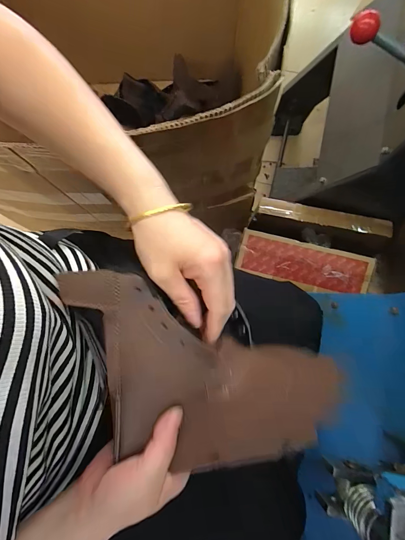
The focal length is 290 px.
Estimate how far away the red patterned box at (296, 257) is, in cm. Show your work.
Opposite edges: (238, 251), (370, 281)
True size ~ 33.5 cm
Size in pixels = sqrt((370 - 238)**2 + (281 - 251)**2) = 135 px
Distance from the camera = focal length * true size / size in pixels = 290 * 33.5 / 135 = 72.0 cm
